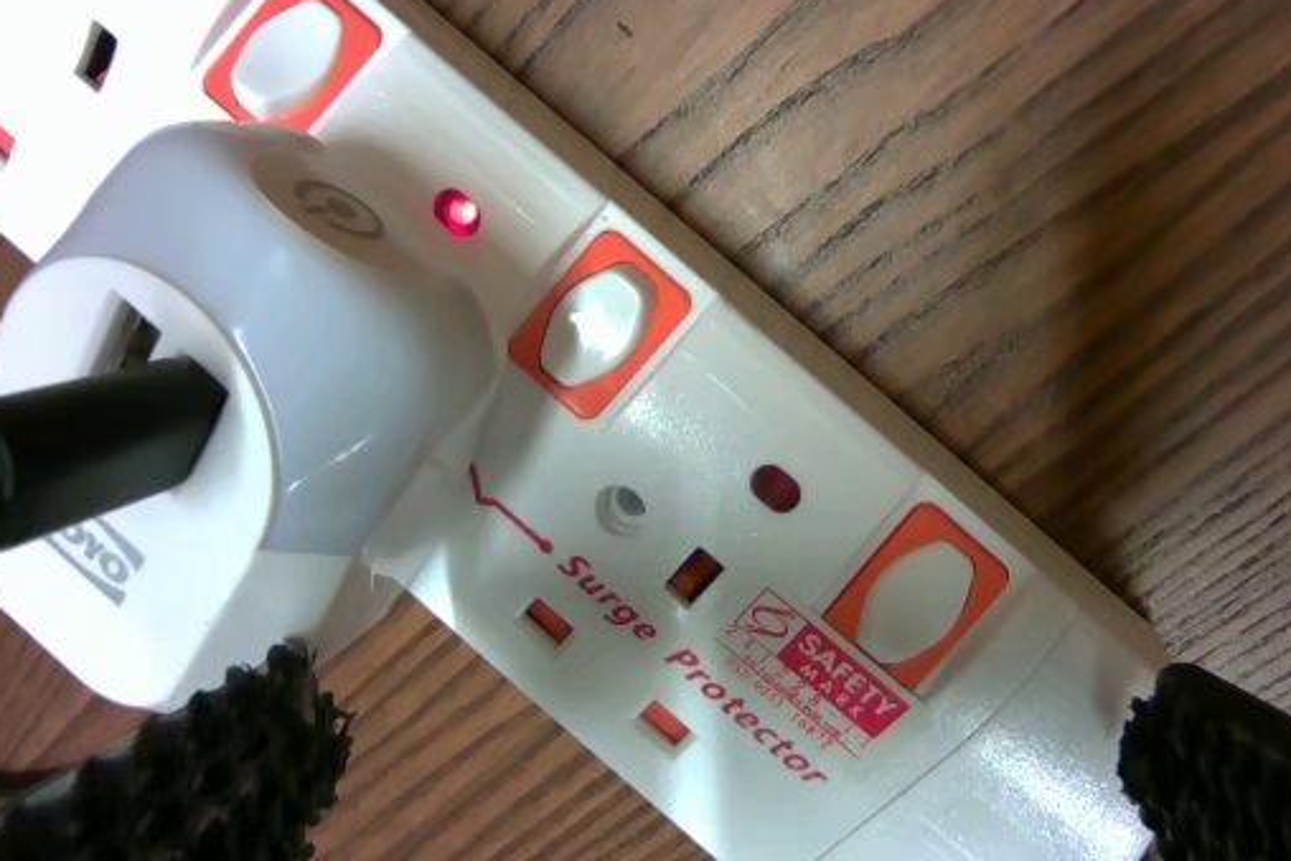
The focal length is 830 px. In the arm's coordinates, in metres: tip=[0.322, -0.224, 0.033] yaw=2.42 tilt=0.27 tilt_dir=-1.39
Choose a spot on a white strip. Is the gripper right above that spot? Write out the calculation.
White strip: at (705, 544)
Where the gripper would land: (773, 634)
Error right in the image ~ -0.010 m
Error up in the image ~ 0.011 m
Image right, in the arm's axes = (cos(yaw), sin(yaw)) = (cos(2.42), sin(2.42)) = (-0.751, 0.661)
Image up, in the arm's axes = (-sin(yaw), cos(yaw)) = (-0.661, -0.751)
Move = error right * image right + error up * image up = -0.010 * (-0.751, 0.661) + 0.011 * (-0.661, -0.751) = (0.000, -0.015) m
New position = tip + move = (0.322, -0.224) + (0.000, -0.015) = (0.322, -0.239) m
Length of the move = sqrt(0.000**2 + (-0.015)**2) = 0.015 m
Lined up (within 0.02 m)? 0.015 < 0.02, so yes
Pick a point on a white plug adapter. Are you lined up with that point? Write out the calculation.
White plug adapter: at (224, 458)
Where the gripper would land: (773, 634)
Error right in the image ~ -0.049 m
Error up in the image ~ 0.031 m
Image right, in the arm's axes = (cos(yaw), sin(yaw)) = (cos(2.42), sin(2.42)) = (-0.751, 0.661)
Image up, in the arm's axes = (-sin(yaw), cos(yaw)) = (-0.661, -0.751)
Move = error right * image right + error up * image up = -0.049 * (-0.751, 0.661) + 0.031 * (-0.661, -0.751) = (0.016, -0.056) m
New position = tip + move = (0.322, -0.224) + (0.016, -0.056) = (0.338, -0.280) m
Length of the move = sqrt(0.016**2 + (-0.056)**2) = 0.058 m
Lined up (within 0.02 m)? 0.058 >= 0.02, so no
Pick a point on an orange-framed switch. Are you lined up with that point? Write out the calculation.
Orange-framed switch: at (601, 323)
Where the gripper would land: (773, 634)
Error right in the image ~ -0.024 m
Error up in the image ~ 0.040 m
Image right, in the arm's axes = (cos(yaw), sin(yaw)) = (cos(2.42), sin(2.42)) = (-0.751, 0.661)
Image up, in the arm's axes = (-sin(yaw), cos(yaw)) = (-0.661, -0.751)
Move = error right * image right + error up * image up = -0.024 * (-0.751, 0.661) + 0.040 * (-0.661, -0.751) = (-0.008, -0.046) m
New position = tip + move = (0.322, -0.224) + (-0.008, -0.046) = (0.314, -0.270) m
Length of the move = sqrt((-0.008)**2 + (-0.046)**2) = 0.047 m
Lined up (within 0.02 m)? 0.047 >= 0.02, so no
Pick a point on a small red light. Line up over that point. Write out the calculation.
Small red light: at (461, 214)
Where the gripper would land: (773, 634)
Error right in the image ~ -0.043 m
Error up in the image ~ 0.053 m
Image right, in the arm's axes = (cos(yaw), sin(yaw)) = (cos(2.42), sin(2.42)) = (-0.751, 0.661)
Image up, in the arm's axes = (-sin(yaw), cos(yaw)) = (-0.661, -0.751)
Move = error right * image right + error up * image up = -0.043 * (-0.751, 0.661) + 0.053 * (-0.661, -0.751) = (-0.003, -0.068) m
New position = tip + move = (0.322, -0.224) + (-0.003, -0.068) = (0.319, -0.292) m
Length of the move = sqrt((-0.003)**2 + (-0.068)**2) = 0.068 m
Lined up to begin with (within 0.02 m)? 0.068 >= 0.02, so no
